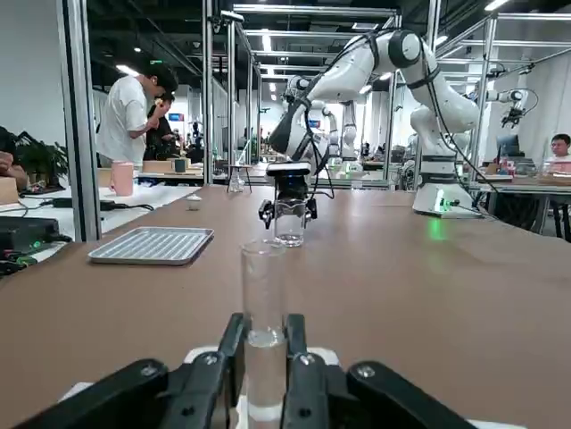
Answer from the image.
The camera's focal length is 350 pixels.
distance camera the test tube at [265, 294]
Give it in metres. Round it.

About 0.14 m.

What distance separates the test tube at [265, 294] from pixel [438, 172] (metres)? Round it.

About 1.22 m.

Work out how far pixel [484, 305] is from the camera's viewpoint. Give it in metres. Round it.

About 0.51 m.

Estimate how far pixel [298, 238] lies from pixel [28, 251] in the physical scene. Give it in metres. Round it.

About 0.56 m.

From the camera, how far is pixel [242, 202] (metres)? Round it.

About 1.38 m.

i need the depth for pixel [311, 329]
Give it in metres. Round it.

About 0.43 m.

From where this photo was taken, how far away is pixel [264, 258] (metres)? Round it.

About 0.14 m.

